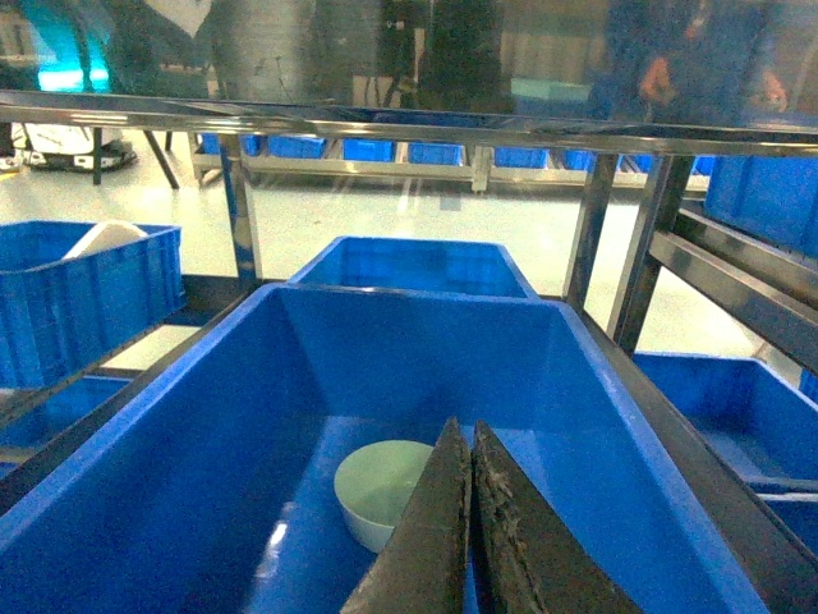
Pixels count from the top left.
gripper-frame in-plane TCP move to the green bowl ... left by 5.4 centimetres / down by 34.1 centimetres
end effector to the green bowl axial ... 28.3 centimetres
